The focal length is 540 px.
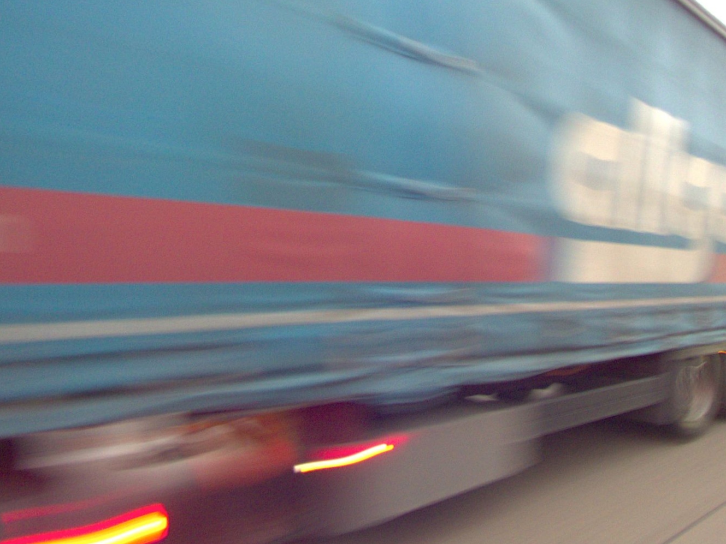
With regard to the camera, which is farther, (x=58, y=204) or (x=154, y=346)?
(x=154, y=346)

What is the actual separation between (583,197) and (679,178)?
1596 millimetres

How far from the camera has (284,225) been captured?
2.31 metres

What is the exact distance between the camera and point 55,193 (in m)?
1.88

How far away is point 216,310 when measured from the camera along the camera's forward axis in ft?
7.14

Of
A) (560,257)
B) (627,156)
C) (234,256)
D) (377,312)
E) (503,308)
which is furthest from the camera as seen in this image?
(627,156)

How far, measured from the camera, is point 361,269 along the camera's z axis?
254 cm

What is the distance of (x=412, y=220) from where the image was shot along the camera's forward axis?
8.91 ft

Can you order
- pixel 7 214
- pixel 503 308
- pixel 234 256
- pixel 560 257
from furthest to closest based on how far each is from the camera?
pixel 560 257 > pixel 503 308 > pixel 234 256 > pixel 7 214

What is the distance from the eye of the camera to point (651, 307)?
4198mm

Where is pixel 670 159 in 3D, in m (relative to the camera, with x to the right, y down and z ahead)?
(2.66, -0.94, 4.45)

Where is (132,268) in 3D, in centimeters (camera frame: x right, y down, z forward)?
(-80, -1, 200)

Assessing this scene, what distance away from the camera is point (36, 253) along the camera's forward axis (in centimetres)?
184

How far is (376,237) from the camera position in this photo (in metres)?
2.58

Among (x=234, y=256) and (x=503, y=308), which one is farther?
(x=503, y=308)

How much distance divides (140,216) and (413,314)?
1308mm

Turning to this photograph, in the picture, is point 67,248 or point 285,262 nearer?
point 67,248

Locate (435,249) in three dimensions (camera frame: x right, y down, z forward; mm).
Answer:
(375, -110, 2774)

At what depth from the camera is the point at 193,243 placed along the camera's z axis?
2113mm

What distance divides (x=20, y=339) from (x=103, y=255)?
35 cm

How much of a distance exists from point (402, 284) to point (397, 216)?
0.32 meters

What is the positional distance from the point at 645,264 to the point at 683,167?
112 cm

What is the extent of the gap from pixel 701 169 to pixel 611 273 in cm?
189
